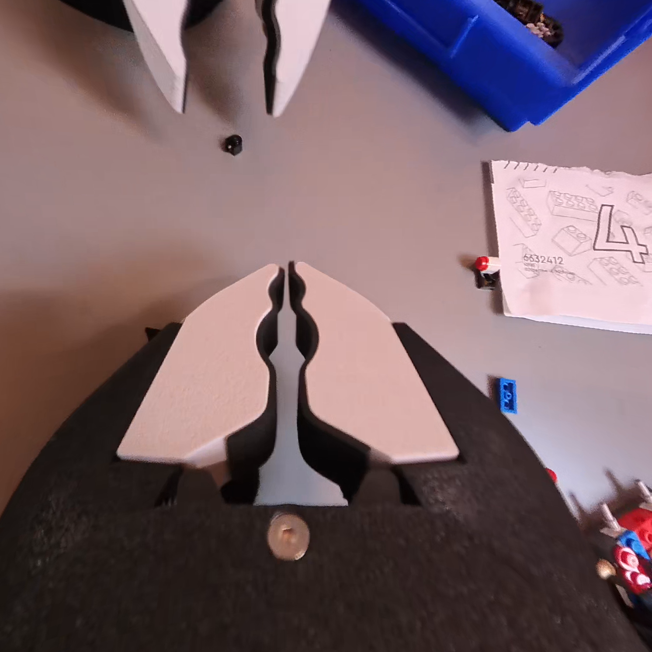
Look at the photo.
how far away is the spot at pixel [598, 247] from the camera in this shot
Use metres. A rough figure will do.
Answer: approximately 0.21 meters
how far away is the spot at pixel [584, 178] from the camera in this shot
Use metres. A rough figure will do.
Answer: approximately 0.22 meters
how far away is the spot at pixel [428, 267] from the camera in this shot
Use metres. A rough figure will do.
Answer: approximately 0.20 meters
